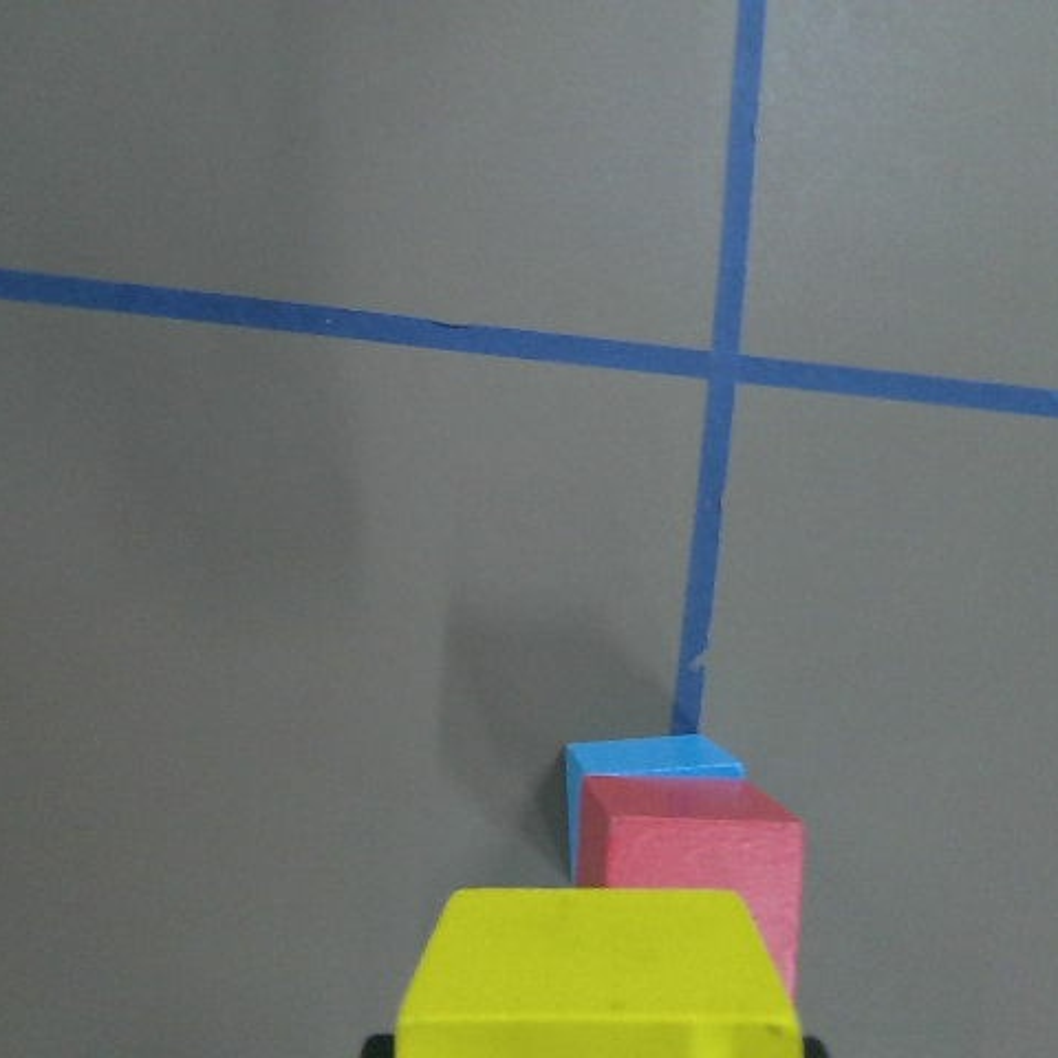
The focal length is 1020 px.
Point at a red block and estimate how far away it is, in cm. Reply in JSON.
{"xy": [655, 832], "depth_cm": 25.6}
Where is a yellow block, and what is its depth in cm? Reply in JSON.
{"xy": [527, 970], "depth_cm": 14.7}
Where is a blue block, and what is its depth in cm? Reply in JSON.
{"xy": [675, 754], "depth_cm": 33.4}
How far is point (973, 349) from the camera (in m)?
0.370
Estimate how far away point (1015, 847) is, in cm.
37.2
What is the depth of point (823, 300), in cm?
36.5
